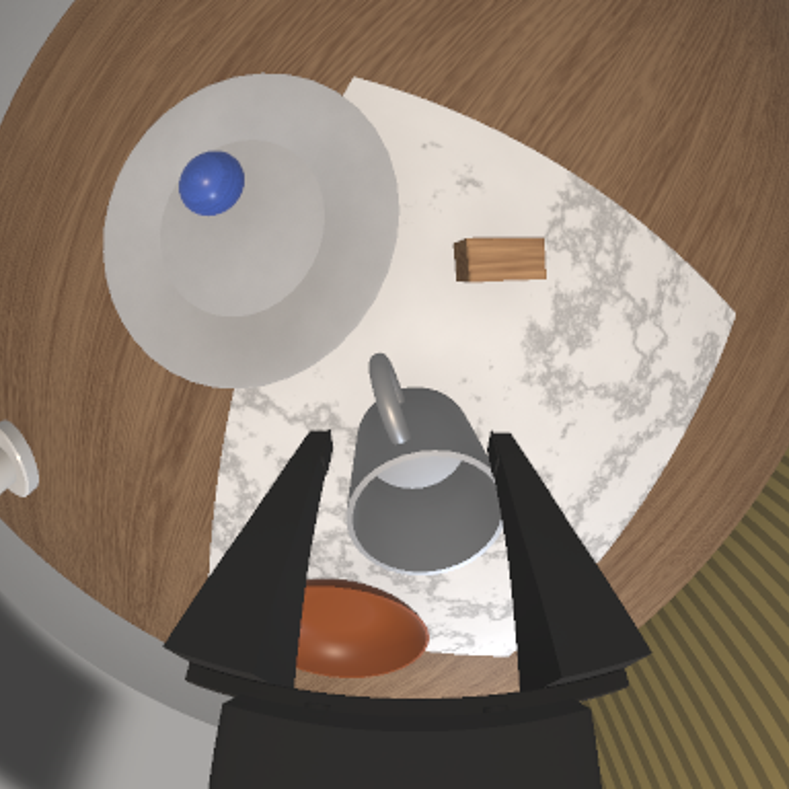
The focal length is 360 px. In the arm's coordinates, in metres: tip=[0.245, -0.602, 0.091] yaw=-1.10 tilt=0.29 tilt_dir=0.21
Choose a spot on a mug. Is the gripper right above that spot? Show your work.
Mug: at (420, 494)
Where the gripper would land: (400, 376)
Offset right in the picture: about 0.013 m
Offset up in the picture: about -0.084 m
Picture right, in the arm's axes = (cos(yaw), sin(yaw)) = (cos(-1.10), sin(-1.10)) = (0.454, -0.891)
Picture up, in the arm's axes = (-sin(yaw), cos(yaw)) = (0.891, 0.454)
Move = offset right * picture right + offset up * picture up = 0.013 * (0.454, -0.891) + (-0.084) * (0.891, 0.454) = (-0.069, -0.050) m
New position = tip + move = (0.245, -0.602) + (-0.069, -0.050) = (0.176, -0.652) m
Length of the move = sqrt((-0.069)^2 + (-0.050)^2) = 0.085 m
Lined up (within 0.02 m)? 0.085 >= 0.02, so no
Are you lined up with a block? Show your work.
Block: at (500, 259)
Where the gripper would land: (400, 376)
Offset right in the picture: about 0.049 m
Offset up in the picture: about 0.075 m
Picture right, in the arm's axes = (cos(yaw), sin(yaw)) = (cos(-1.10), sin(-1.10)) = (0.454, -0.891)
Picture up, in the arm's axes = (-sin(yaw), cos(yaw)) = (0.891, 0.454)
Move = offset right * picture right + offset up * picture up = 0.049 * (0.454, -0.891) + 0.075 * (0.891, 0.454) = (0.089, -0.010) m
New position = tip + move = (0.245, -0.602) + (0.089, -0.010) = (0.334, -0.612) m
Length of the move = sqrt(0.089^2 + (-0.010)^2) = 0.090 m
Lined up (within 0.02 m)? 0.090 >= 0.02, so no
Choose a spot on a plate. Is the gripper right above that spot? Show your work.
Plate: at (264, 251)
Where the gripper would land: (400, 376)
Offset right in the picture: about -0.084 m
Offset up in the picture: about 0.082 m
Picture right, in the arm's axes = (cos(yaw), sin(yaw)) = (cos(-1.10), sin(-1.10)) = (0.454, -0.891)
Picture up, in the arm's axes = (-sin(yaw), cos(yaw)) = (0.891, 0.454)
Move = offset right * picture right + offset up * picture up = -0.084 * (0.454, -0.891) + 0.082 * (0.891, 0.454) = (0.035, 0.112) m
New position = tip + move = (0.245, -0.602) + (0.035, 0.112) = (0.280, -0.490) m
Length of the move = sqrt(0.035^2 + 0.112^2) = 0.117 m
Lined up (within 0.02 m)? 0.117 >= 0.02, so no
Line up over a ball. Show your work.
Ball: at (212, 183)
Where the gripper would land: (400, 376)
Offset right in the picture: about -0.102 m
Offset up in the picture: about 0.121 m
Picture right, in the arm's axes = (cos(yaw), sin(yaw)) = (cos(-1.10), sin(-1.10)) = (0.454, -0.891)
Picture up, in the arm's axes = (-sin(yaw), cos(yaw)) = (0.891, 0.454)
Move = offset right * picture right + offset up * picture up = -0.102 * (0.454, -0.891) + 0.121 * (0.891, 0.454) = (0.062, 0.146) m
New position = tip + move = (0.245, -0.602) + (0.062, 0.146) = (0.307, -0.456) m
Length of the move = sqrt(0.062^2 + 0.146^2) = 0.159 m
Already lined up (within 0.02 m)? 0.159 >= 0.02, so no
